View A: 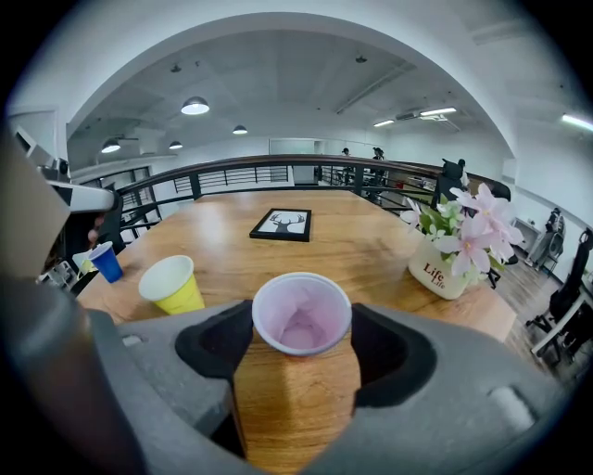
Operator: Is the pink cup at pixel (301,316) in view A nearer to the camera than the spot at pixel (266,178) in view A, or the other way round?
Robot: the pink cup at pixel (301,316) in view A
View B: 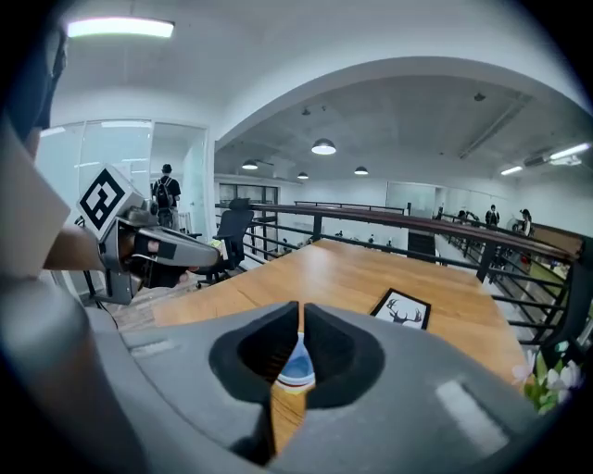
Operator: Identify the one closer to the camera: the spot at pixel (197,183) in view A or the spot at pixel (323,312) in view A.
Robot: the spot at pixel (323,312) in view A
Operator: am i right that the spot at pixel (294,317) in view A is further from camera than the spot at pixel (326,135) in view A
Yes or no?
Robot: no
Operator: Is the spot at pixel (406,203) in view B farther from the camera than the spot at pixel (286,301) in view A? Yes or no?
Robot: yes
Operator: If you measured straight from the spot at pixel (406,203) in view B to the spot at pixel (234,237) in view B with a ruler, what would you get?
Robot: approx. 610.9 centimeters
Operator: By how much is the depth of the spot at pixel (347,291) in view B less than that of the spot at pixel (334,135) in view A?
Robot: 466.4 centimeters
